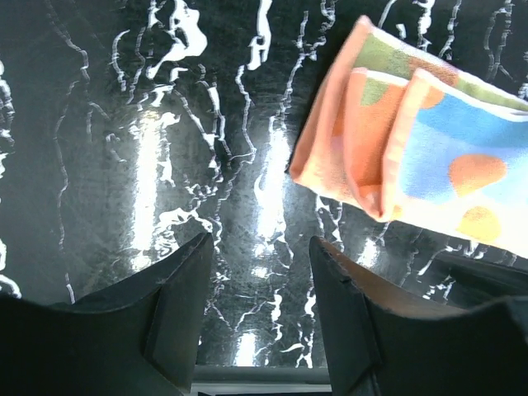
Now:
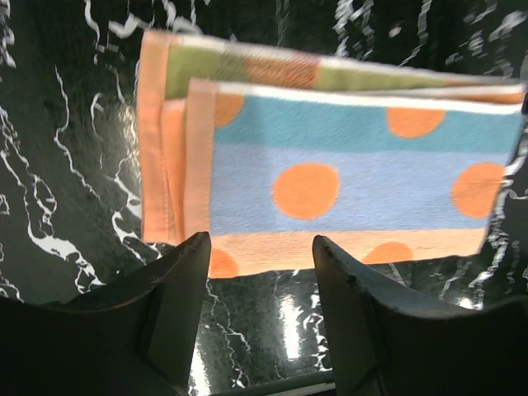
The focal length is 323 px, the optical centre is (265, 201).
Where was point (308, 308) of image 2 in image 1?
hidden
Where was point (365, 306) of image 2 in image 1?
on the gripper
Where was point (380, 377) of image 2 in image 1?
on the gripper
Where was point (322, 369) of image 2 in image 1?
hidden
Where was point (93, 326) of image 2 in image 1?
on the gripper
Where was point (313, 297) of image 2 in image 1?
hidden
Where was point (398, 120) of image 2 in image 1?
out of view
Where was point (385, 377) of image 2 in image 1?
on the gripper
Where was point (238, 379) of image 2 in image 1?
hidden
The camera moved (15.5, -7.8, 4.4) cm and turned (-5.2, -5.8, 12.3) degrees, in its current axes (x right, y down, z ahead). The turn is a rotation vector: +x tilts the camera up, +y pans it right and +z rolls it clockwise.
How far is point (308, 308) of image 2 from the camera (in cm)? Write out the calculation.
Same point in image 1: hidden, so can't triangulate
Depth by eye ≈ 27.7 cm
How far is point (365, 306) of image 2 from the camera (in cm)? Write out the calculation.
Same point in image 1: it moves with the camera, so can't triangulate
Depth by eye ≈ 7.7 cm
